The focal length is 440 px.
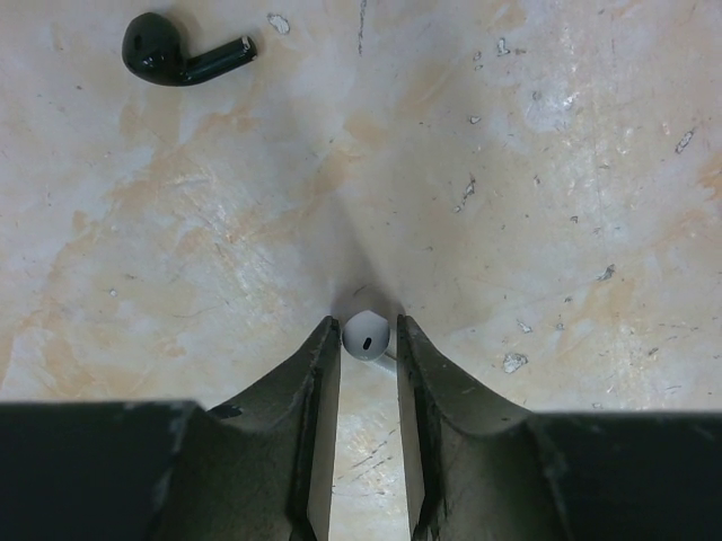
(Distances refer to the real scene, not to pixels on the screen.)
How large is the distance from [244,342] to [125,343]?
0.143 ft

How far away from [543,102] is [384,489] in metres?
0.160

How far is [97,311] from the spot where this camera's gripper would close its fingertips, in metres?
0.095

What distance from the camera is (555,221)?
133 mm

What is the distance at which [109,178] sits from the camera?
13.2cm

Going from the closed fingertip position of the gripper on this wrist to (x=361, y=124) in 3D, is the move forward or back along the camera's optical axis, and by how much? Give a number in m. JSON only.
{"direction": "back", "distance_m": 0.026}

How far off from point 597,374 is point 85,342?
18.6cm

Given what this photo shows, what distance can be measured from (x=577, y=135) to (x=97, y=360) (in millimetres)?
178

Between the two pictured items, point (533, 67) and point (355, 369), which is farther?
point (355, 369)

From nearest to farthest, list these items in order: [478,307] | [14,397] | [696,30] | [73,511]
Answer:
[73,511] → [696,30] → [478,307] → [14,397]

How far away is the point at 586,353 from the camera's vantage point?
0.154 metres

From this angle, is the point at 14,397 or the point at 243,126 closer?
the point at 243,126

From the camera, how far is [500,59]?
115 mm

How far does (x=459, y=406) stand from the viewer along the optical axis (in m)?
0.077

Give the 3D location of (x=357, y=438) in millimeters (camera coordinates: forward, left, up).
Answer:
(175, 4, -67)

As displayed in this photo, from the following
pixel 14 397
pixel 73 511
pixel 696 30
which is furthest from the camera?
pixel 14 397

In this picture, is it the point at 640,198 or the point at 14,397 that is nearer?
the point at 640,198

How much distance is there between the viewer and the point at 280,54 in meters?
0.116

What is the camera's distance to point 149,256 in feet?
0.469

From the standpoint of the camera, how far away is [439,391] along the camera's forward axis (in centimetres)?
8.5

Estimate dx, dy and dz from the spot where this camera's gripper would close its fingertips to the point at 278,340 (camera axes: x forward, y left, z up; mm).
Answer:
(6, 32, -5)

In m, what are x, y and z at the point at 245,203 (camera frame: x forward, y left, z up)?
(0.134, 0.037, 0.021)

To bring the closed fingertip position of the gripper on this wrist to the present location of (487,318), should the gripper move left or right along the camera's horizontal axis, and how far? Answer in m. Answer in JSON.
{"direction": "right", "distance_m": 0.040}

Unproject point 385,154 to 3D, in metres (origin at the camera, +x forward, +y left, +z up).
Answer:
(0.127, -0.005, 0.033)

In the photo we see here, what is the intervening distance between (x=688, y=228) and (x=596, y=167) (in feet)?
0.121

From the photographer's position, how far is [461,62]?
4.55 inches

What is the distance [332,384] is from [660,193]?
110 mm
